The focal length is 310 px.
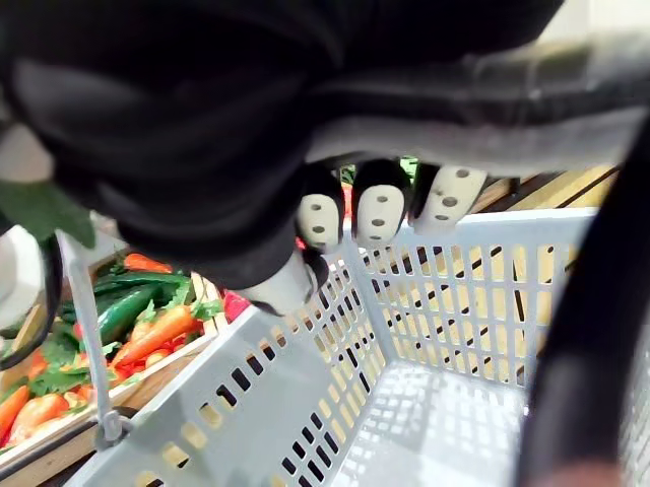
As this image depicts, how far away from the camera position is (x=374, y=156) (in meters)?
0.072

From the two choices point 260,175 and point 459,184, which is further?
point 459,184

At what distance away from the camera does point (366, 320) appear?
0.349 m

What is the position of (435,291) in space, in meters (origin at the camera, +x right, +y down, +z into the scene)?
(0.112, 0.034, 0.289)

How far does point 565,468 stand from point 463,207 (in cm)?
9.1

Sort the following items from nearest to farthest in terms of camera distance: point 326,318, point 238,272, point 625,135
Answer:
1. point 625,135
2. point 238,272
3. point 326,318

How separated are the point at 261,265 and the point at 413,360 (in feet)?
1.041

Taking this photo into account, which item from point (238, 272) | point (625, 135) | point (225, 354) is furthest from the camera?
point (225, 354)

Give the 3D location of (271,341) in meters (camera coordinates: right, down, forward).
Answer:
(-0.037, 0.070, 0.248)

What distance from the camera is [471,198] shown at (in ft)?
0.310

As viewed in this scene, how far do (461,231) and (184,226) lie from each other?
0.230 metres

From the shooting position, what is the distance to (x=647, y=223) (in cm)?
6.3

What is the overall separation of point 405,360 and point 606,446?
0.892 feet

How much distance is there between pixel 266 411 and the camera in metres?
0.239

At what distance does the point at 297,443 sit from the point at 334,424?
0.048 meters

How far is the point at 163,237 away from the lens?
6.9 centimetres

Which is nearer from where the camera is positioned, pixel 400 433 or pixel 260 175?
pixel 260 175

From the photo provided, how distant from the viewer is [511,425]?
0.267 metres

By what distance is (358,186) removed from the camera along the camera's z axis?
0.323 feet

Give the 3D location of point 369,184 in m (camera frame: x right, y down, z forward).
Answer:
(0.016, -0.022, 0.094)

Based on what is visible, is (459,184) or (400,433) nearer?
(459,184)

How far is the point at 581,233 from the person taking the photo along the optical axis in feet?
0.667

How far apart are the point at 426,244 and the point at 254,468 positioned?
0.737 ft
